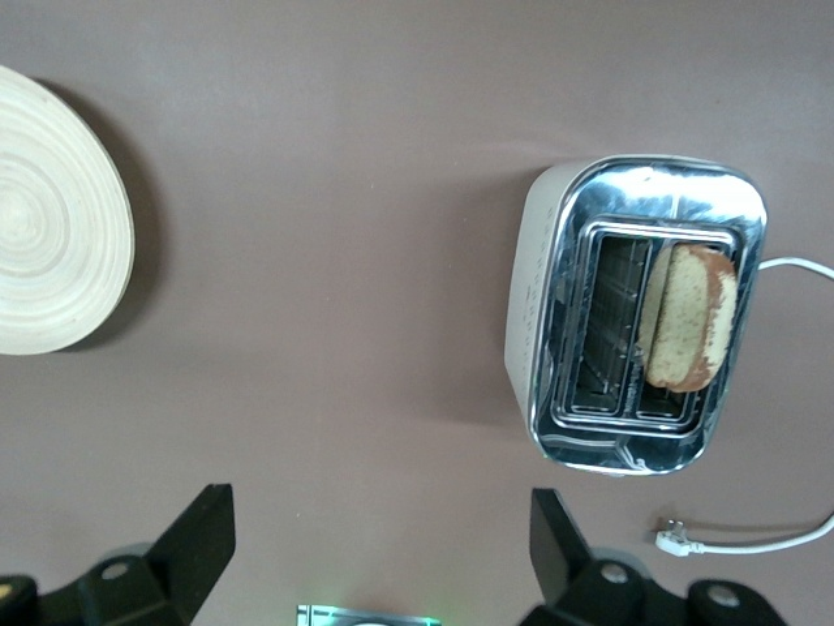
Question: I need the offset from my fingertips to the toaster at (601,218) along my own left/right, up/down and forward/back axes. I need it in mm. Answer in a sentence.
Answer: For the jaws to reach the toaster at (601,218), they need to travel 141 millimetres right, 105 millimetres up and 205 millimetres forward.

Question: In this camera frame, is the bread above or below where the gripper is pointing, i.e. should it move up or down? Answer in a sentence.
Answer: In image space, the end effector points at the bread after moving up.

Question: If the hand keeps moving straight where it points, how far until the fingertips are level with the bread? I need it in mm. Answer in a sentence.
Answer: Counting only the direction the gripper points, the bread is ahead of the jaw tips by 185 millimetres.

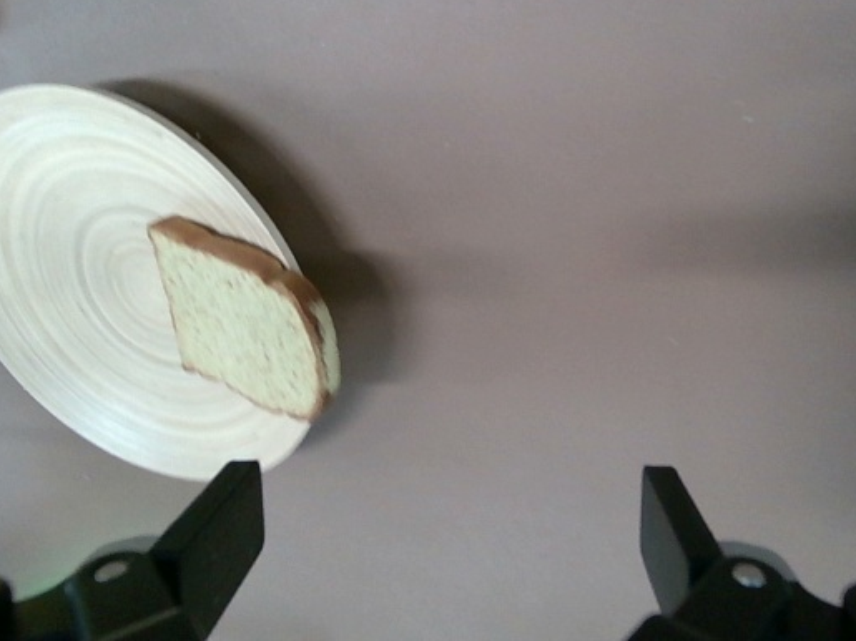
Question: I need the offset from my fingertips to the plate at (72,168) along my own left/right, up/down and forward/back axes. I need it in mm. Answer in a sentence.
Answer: For the jaws to reach the plate, they need to travel 262 millimetres left, 80 millimetres up and 260 millimetres forward.

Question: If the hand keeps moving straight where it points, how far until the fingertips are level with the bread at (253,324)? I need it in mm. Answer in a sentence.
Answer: Counting only the direction the gripper points, the bread at (253,324) is ahead of the jaw tips by 225 millimetres.

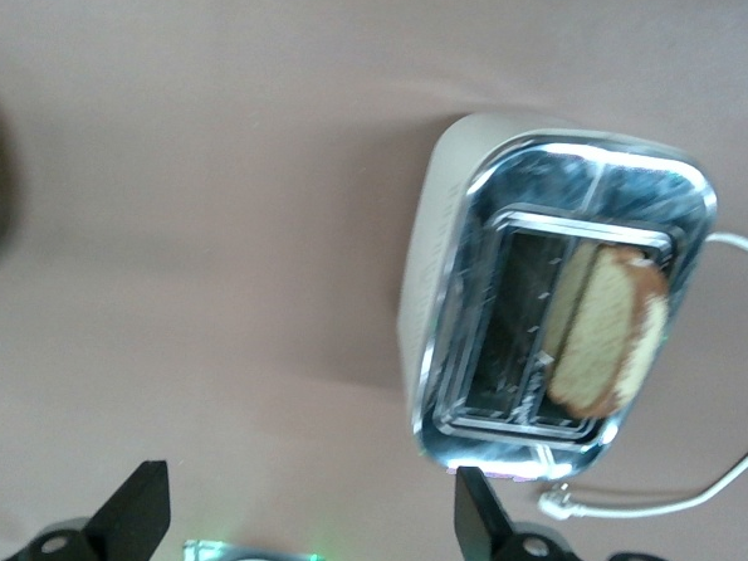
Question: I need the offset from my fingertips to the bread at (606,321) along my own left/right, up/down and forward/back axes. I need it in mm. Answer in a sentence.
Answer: For the jaws to reach the bread at (606,321), they need to travel 160 millimetres right, 33 millimetres up and 118 millimetres forward.

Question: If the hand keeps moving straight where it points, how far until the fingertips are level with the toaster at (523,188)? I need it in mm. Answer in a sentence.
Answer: Counting only the direction the gripper points, the toaster is ahead of the jaw tips by 123 millimetres.

